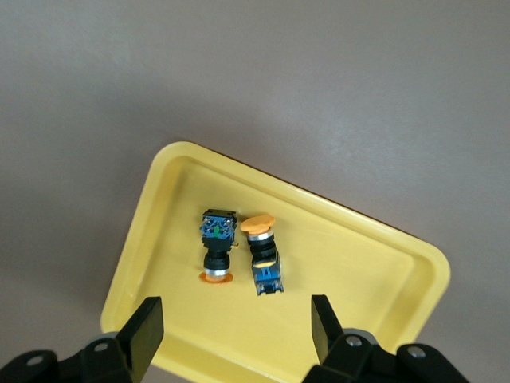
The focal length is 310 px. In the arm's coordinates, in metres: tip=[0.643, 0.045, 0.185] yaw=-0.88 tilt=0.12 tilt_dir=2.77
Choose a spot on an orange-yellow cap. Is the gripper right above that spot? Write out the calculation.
Orange-yellow cap: pixel (257, 225)
Where the gripper would land: (260, 225)
Error right in the image ≈ -0.003 m
Error up in the image ≈ 0.000 m
Image right, in the arm's axes = (cos(yaw), sin(yaw)) = (cos(-0.88), sin(-0.88)) = (0.637, -0.771)
Image up, in the arm's axes = (-sin(yaw), cos(yaw)) = (0.771, 0.637)
Move = error right * image right + error up * image up = -0.003 * (0.637, -0.771) + 0.000 * (0.771, 0.637) = (-0.002, 0.002) m
New position = tip + move = (0.643, 0.045) + (-0.002, 0.002) = (0.641, 0.047) m
Distance to move = sqrt((-0.002)^2 + 0.002^2) = 0.003 m
Lined up (within 0.02 m)? 0.003 < 0.02, so yes
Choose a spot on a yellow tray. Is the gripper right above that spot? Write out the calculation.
Yellow tray: pixel (383, 278)
Where the gripper would land: (260, 225)
Error right in the image ≈ 0.138 m
Error up in the image ≈ -0.072 m
Image right, in the arm's axes = (cos(yaw), sin(yaw)) = (cos(-0.88), sin(-0.88)) = (0.637, -0.771)
Image up, in the arm's axes = (-sin(yaw), cos(yaw)) = (0.771, 0.637)
Move = error right * image right + error up * image up = 0.138 * (0.637, -0.771) + (-0.072) * (0.771, 0.637) = (0.032, -0.152) m
New position = tip + move = (0.643, 0.045) + (0.032, -0.152) = (0.675, -0.107) m
Distance to move = sqrt(0.032^2 + (-0.152)^2) = 0.155 m
Lined up (within 0.02 m)? 0.155 >= 0.02, so no
